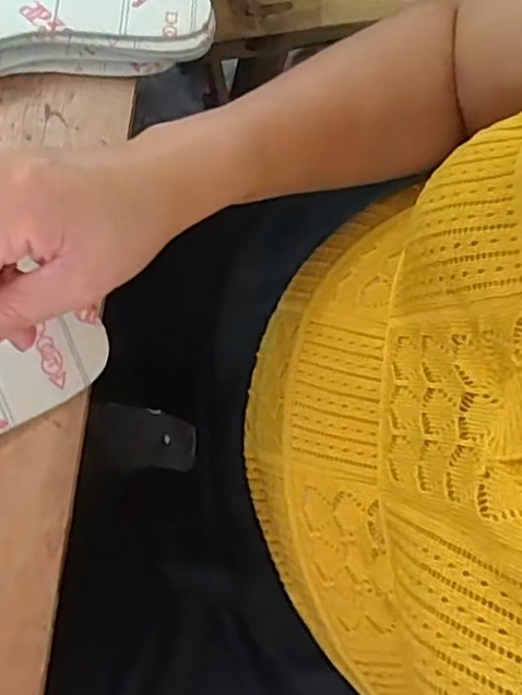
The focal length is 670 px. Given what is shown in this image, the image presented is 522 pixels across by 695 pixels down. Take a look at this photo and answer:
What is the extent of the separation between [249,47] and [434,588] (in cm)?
63.8

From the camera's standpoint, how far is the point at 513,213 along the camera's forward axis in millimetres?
243

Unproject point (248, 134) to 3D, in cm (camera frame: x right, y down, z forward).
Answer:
(-0.6, -10.3, 30.4)

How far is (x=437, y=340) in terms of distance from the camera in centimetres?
27.7

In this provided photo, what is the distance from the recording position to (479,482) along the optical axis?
0.813ft

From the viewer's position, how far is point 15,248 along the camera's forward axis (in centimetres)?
23.4

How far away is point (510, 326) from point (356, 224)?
0.172 m

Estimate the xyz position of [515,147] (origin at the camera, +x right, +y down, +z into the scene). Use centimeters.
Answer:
(9.1, -7.6, 24.9)

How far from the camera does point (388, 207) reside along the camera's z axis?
0.400m

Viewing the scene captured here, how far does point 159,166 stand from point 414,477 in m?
0.157

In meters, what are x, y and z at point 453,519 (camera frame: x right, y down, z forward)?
(0.063, 0.054, 0.258)

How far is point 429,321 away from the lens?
0.280 m

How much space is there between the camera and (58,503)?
1.118 ft

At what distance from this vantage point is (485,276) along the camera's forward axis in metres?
0.251

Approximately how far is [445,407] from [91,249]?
14.6cm

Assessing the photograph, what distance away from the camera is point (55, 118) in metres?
0.378
